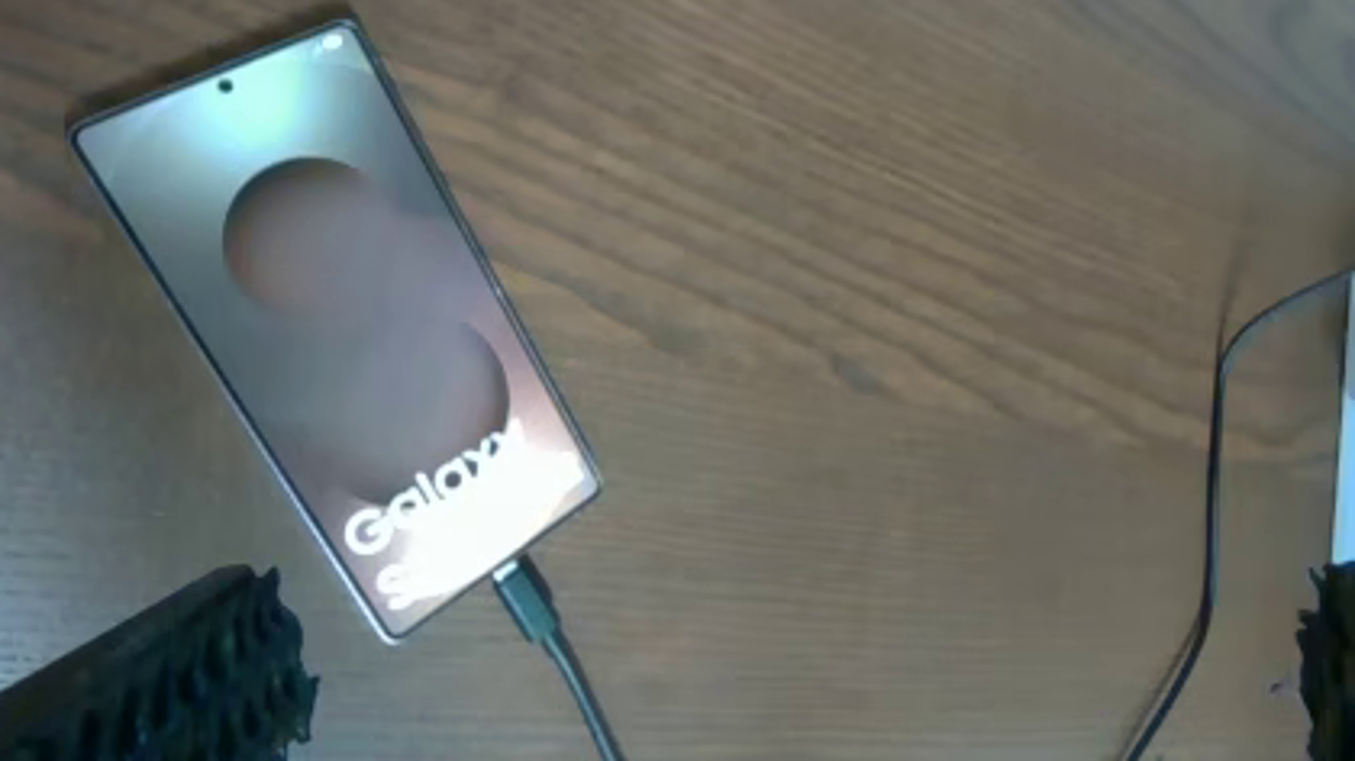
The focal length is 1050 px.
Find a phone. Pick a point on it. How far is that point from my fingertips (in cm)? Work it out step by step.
Where the fingertips would meet: at (785, 630), depth ≈ 9.5 cm
Phone: at (259, 166), depth ≈ 27.9 cm
Ahead = object depth − fingertip depth = 27.9 − 9.5 = 18.4 cm
Right of the fingertips ≈ -14.2 cm
Down from the fingertips ≈ -5.9 cm
Total distance = √(ahead² + right² + down²) = √(18.4² + (-14.2)² + (-5.9)²) = 24.0 cm
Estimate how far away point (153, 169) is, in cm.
26.5
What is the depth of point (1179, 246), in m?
0.552
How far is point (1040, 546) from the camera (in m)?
0.478
